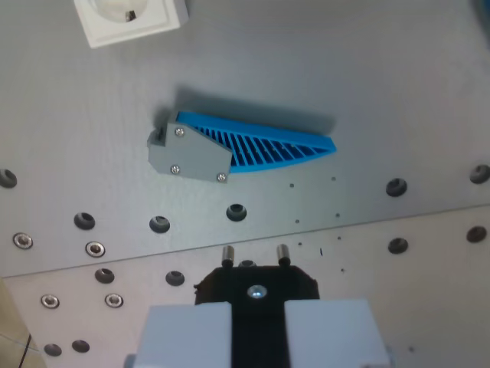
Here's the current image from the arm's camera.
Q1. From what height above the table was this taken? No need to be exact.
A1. 0.36 m

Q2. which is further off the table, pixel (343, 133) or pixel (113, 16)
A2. pixel (113, 16)

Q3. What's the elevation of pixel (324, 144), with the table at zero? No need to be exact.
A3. 0.03 m

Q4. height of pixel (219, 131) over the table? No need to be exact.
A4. 0.03 m

